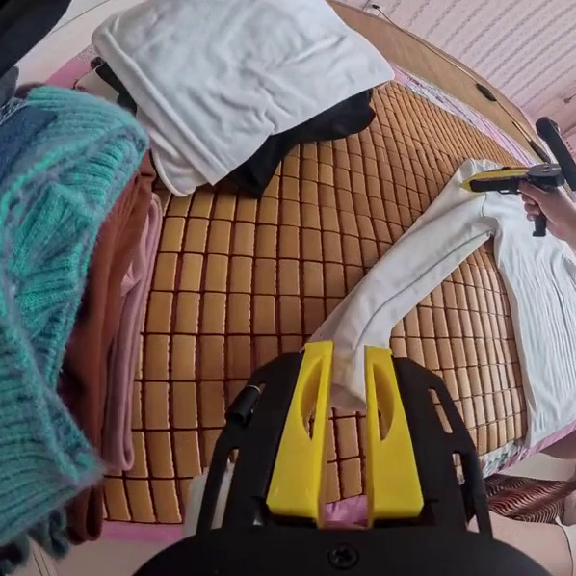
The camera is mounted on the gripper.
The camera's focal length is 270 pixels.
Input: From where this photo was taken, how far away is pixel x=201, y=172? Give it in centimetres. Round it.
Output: Around 26 cm.
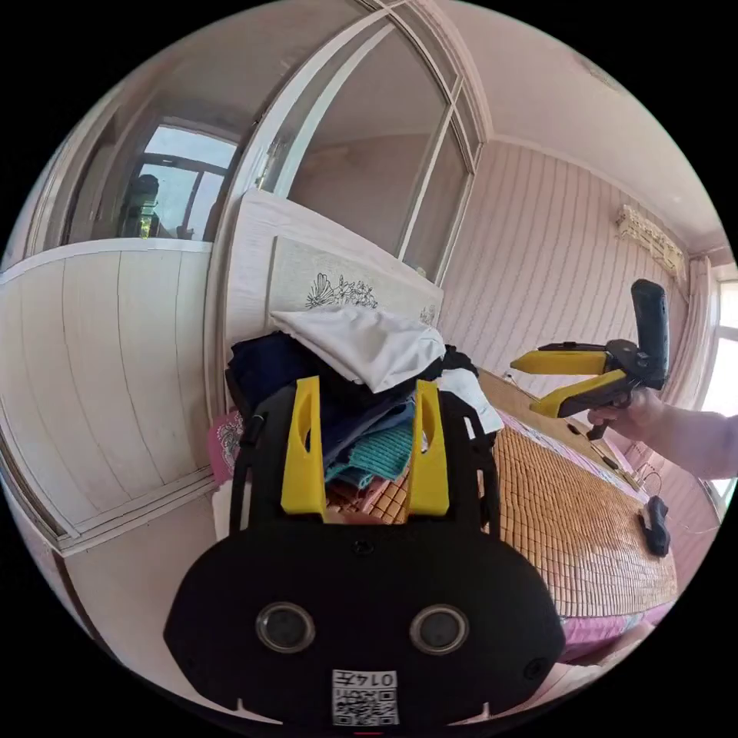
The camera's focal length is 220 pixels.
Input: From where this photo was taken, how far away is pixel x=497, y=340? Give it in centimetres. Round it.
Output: Around 188 cm.
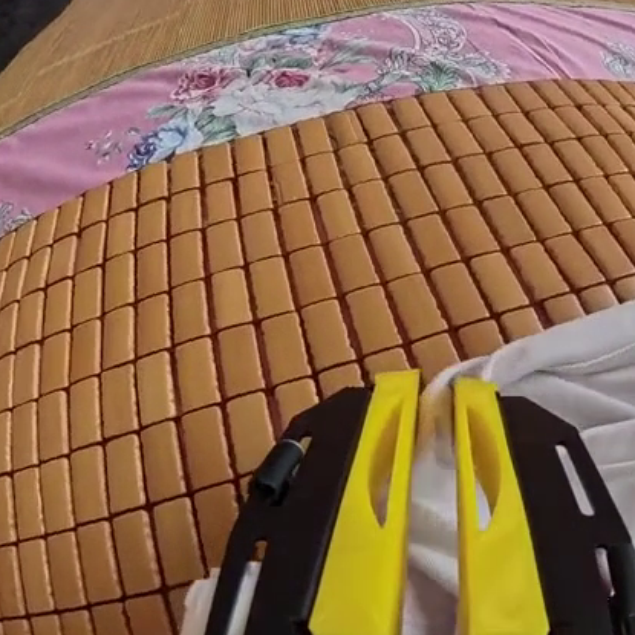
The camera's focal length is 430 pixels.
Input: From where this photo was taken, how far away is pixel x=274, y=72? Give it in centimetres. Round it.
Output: Around 36 cm.
